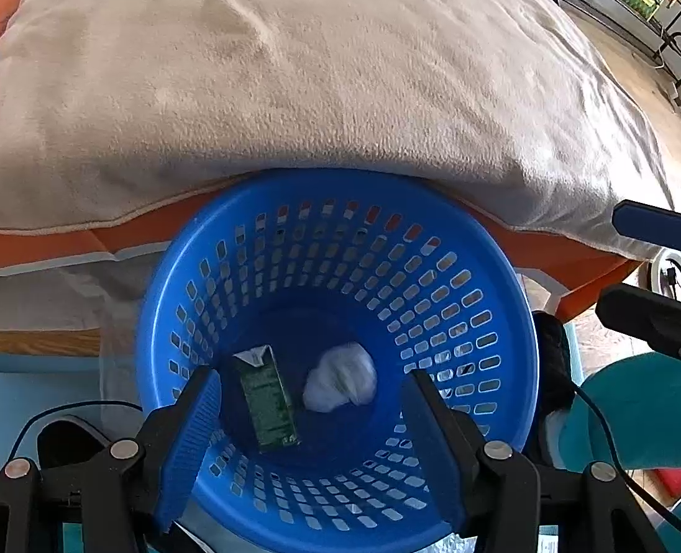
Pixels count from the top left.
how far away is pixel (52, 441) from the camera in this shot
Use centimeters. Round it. The camera is 32 cm from pixel (52, 441).
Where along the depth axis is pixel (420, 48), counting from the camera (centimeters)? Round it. About 23 cm from the camera.
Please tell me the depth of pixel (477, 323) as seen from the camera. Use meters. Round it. Roughly 0.29 m from the viewpoint.
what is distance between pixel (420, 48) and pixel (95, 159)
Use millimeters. About 223 mm.
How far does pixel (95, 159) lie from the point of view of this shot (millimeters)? Around 161 mm.
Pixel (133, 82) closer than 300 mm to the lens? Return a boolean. True
